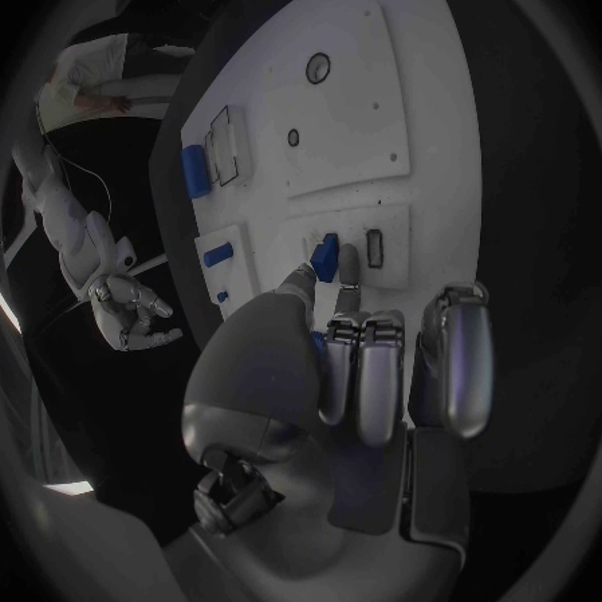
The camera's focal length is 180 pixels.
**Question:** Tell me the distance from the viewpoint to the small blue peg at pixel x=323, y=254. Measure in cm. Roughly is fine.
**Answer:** 13 cm

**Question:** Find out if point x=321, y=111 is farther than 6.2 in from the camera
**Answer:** no

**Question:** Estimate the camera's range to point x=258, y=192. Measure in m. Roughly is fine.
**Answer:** 0.18 m

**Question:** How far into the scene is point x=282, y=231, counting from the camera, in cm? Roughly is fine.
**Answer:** 17 cm

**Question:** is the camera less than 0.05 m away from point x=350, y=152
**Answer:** no

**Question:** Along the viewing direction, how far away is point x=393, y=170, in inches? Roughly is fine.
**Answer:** 4 in

